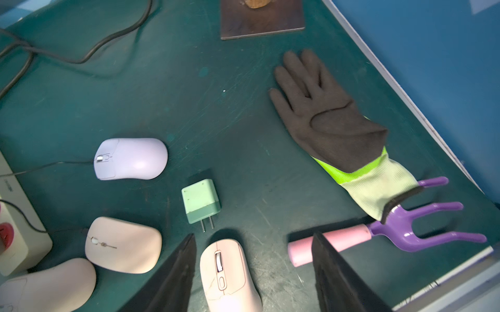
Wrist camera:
The sideways direction that takes the gripper away from the pale green charger block at (202, 205) is right.
Horizontal side of the fingertips where the white mouse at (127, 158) appears: left
the on-screen vertical direction for getting the white mouse to the pale green charger block at (202, 205) is down
